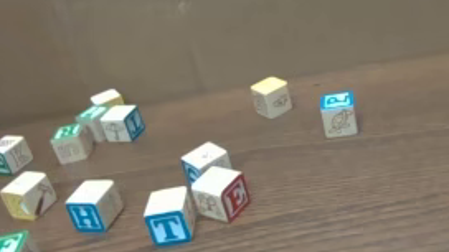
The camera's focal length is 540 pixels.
If the frame stays fixed, which way must the picture move to put the blue-faced cube near (94, 201) in the centre, left or right?
Right.

Compared with panning left, does panning the camera right carry more or less chance of the blue-faced cube near (94, 201) blocking the middle of the view?
Less.

